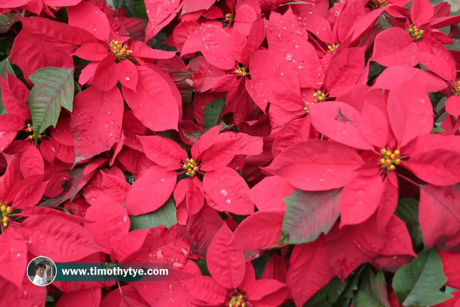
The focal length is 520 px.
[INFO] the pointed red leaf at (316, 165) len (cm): 10.4
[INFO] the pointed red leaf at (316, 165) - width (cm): 5.3
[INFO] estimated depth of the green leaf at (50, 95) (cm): 69.1
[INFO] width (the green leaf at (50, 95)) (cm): 5.7
